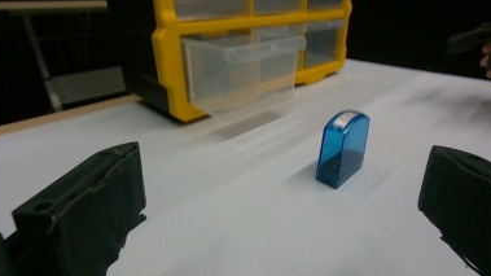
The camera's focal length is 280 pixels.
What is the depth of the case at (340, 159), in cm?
24.1
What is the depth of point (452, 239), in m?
0.08
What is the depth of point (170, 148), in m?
0.31
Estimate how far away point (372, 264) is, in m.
0.18
